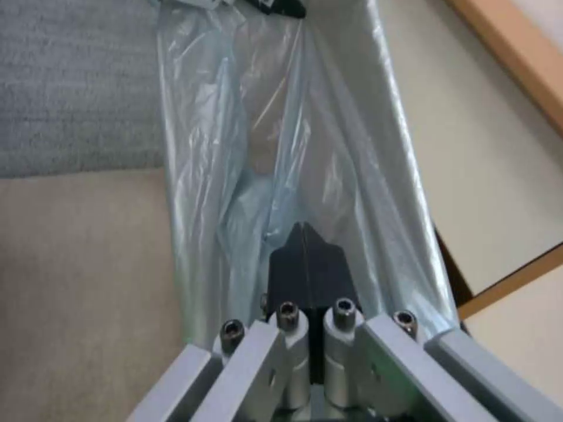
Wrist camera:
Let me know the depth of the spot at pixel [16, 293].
It's 14.1 in away.
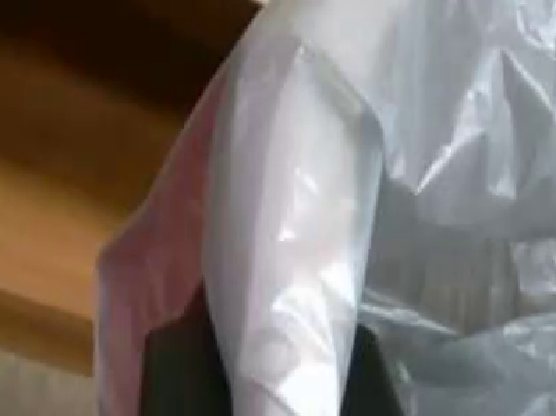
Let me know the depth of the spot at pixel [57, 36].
It's 23.1 in away.
